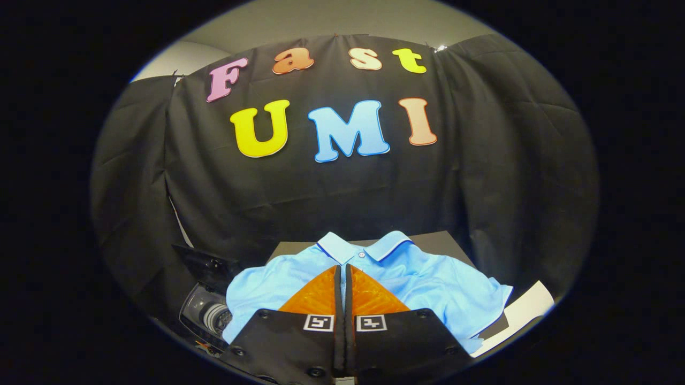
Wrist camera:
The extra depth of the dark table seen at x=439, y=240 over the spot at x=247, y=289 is 120 millimeters.
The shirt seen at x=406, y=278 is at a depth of 204 millimeters.
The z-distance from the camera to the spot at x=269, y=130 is 738 millimeters.
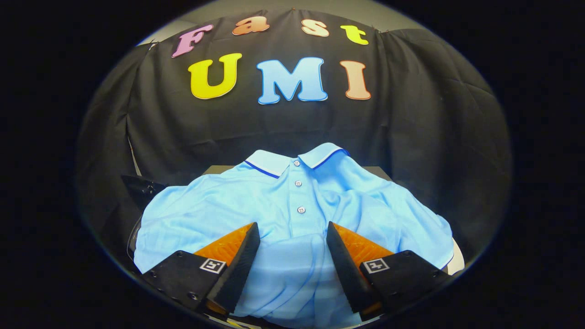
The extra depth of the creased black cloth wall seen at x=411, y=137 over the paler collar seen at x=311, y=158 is 404 millimeters.
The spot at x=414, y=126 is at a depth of 587 millimeters.
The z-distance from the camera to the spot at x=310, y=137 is 780 millimeters.
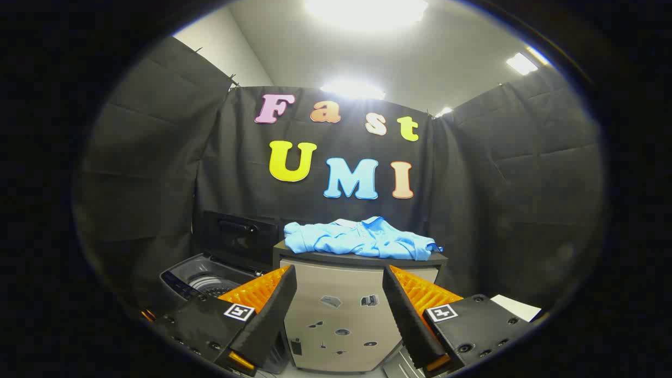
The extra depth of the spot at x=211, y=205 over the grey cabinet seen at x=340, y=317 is 613 millimeters.
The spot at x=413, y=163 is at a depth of 1239 millimeters.
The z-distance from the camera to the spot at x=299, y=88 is 1246 millimeters.
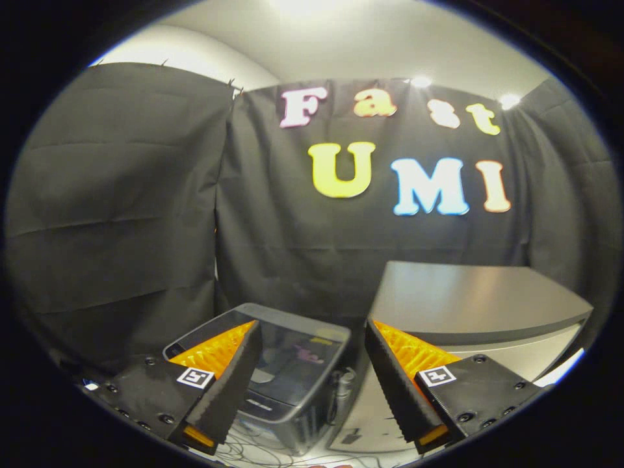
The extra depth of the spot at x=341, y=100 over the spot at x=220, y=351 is 858 millimeters.
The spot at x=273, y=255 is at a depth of 1028 millimeters.
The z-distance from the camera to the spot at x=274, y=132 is 992 millimeters.
